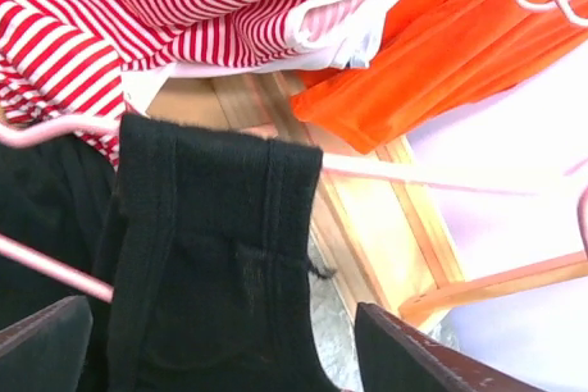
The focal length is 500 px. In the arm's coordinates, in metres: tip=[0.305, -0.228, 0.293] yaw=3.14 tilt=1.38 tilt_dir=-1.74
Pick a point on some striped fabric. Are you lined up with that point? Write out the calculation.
Striped fabric: at (50, 18)
Spot straight below the gripper: (176, 329)
Gap right in the picture: about -0.041 m
Gap up in the picture: about 0.213 m
Picture right, in the arm's axes = (cos(yaw), sin(yaw)) = (cos(3.14), sin(3.14)) = (-1.000, 0.002)
Picture up, in the arm's axes = (-sin(yaw), cos(yaw)) = (-0.002, -1.000)
Move = gap right * picture right + gap up * picture up = -0.041 * (-1.000, 0.002) + 0.213 * (-0.002, -1.000) = (0.041, -0.213) m
Goal = tip + move = (0.305, -0.228) + (0.041, -0.213) = (0.346, -0.441) m
Distance to move = sqrt(0.041^2 + (-0.213)^2) = 0.217 m
Lined up (within 0.02 m)? 0.217 >= 0.02, so no
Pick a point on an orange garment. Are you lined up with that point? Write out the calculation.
Orange garment: at (460, 42)
Spot straight below the gripper: (176, 329)
Gap right in the picture: about 0.225 m
Gap up in the picture: about 0.266 m
Picture right, in the arm's axes = (cos(yaw), sin(yaw)) = (cos(3.14), sin(3.14)) = (-1.000, 0.002)
Picture up, in the arm's axes = (-sin(yaw), cos(yaw)) = (-0.002, -1.000)
Move = gap right * picture right + gap up * picture up = 0.225 * (-1.000, 0.002) + 0.266 * (-0.002, -1.000) = (-0.226, -0.266) m
Goal = tip + move = (0.305, -0.228) + (-0.226, -0.266) = (0.079, -0.494) m
Distance to move = sqrt((-0.226)^2 + (-0.266)^2) = 0.349 m
Lined up (within 0.02 m)? 0.349 >= 0.02, so no
